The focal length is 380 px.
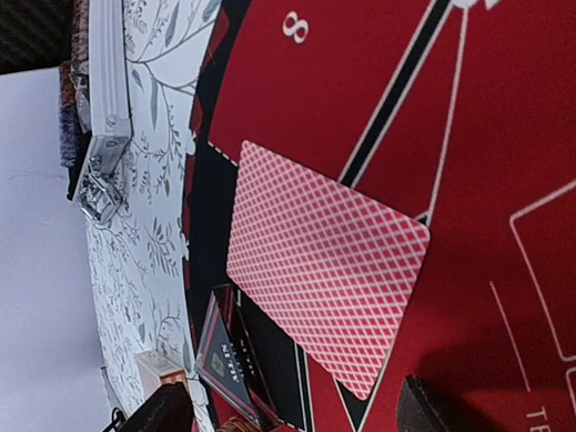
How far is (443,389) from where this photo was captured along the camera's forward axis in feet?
0.29

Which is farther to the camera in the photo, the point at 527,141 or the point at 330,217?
the point at 330,217

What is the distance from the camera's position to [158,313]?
276mm

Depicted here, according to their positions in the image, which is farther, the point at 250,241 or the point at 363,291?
the point at 250,241

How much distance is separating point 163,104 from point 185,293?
0.12 m

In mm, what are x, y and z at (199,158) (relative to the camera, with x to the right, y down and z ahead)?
(-44, -28, 182)

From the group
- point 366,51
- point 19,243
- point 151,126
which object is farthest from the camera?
point 19,243

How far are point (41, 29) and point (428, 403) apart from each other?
1.705 ft

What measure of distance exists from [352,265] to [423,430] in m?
0.05

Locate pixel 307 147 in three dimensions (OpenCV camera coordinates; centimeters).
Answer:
(0.6, -2.2, 12.1)

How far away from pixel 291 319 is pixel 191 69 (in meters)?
0.14

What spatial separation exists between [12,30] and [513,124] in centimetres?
50.5

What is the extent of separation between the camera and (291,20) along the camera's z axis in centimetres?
12.0

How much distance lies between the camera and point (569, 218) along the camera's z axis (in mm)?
62

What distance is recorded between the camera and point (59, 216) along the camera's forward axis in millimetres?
557

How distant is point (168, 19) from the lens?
211 mm

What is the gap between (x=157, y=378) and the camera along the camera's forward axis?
0.791ft

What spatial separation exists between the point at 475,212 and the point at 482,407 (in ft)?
0.16

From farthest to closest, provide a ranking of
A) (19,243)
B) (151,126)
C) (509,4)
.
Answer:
(19,243), (151,126), (509,4)

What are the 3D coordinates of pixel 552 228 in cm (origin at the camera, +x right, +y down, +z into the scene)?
(5.4, 0.3, 6.5)

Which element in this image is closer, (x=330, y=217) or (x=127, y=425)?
(x=127, y=425)

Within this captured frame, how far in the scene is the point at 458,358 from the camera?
0.279 ft

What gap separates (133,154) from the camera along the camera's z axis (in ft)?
0.93
